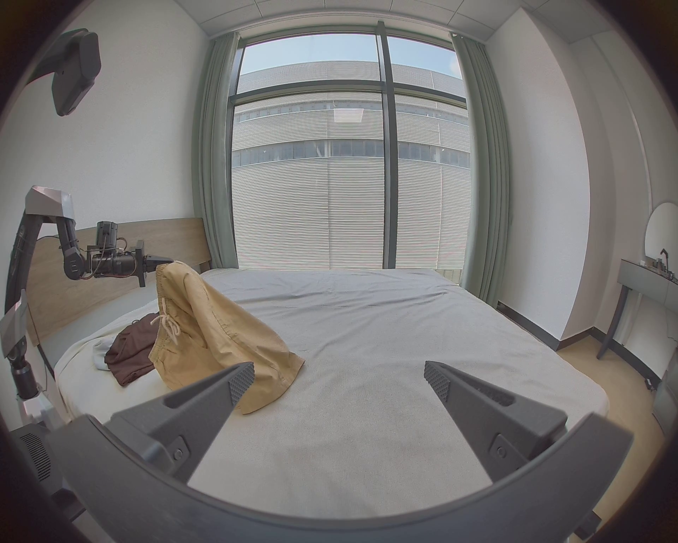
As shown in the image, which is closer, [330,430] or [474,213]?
[330,430]

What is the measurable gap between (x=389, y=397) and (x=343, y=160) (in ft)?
5.271

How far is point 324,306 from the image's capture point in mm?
839

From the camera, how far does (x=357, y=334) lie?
2.042 feet

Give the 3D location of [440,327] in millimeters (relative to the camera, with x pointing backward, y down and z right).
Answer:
(-625, 211, 386)

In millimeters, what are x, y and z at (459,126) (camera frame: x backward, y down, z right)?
(-1185, -1304, 1091)

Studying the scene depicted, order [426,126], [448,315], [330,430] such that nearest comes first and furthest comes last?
1. [330,430]
2. [448,315]
3. [426,126]

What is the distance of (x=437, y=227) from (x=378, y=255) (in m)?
0.571

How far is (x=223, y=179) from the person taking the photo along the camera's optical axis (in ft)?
4.217

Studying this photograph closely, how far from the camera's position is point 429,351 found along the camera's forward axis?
19.76 inches

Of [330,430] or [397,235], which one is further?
[397,235]

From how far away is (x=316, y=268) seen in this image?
1640 millimetres

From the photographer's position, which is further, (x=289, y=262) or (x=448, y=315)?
(x=289, y=262)

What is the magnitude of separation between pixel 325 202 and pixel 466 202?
48.86 inches

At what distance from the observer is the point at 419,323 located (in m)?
0.670

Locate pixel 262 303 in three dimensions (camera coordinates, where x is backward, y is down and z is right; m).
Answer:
(-0.853, 0.157, -0.373)

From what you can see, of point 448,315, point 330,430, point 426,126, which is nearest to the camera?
point 330,430

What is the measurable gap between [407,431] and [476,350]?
36.6 cm

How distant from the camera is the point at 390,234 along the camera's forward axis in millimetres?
1434

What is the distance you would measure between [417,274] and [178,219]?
1.872 m

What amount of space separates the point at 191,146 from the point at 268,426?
6.774ft

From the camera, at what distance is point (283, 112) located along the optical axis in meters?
1.283

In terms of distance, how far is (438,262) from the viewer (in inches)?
58.88
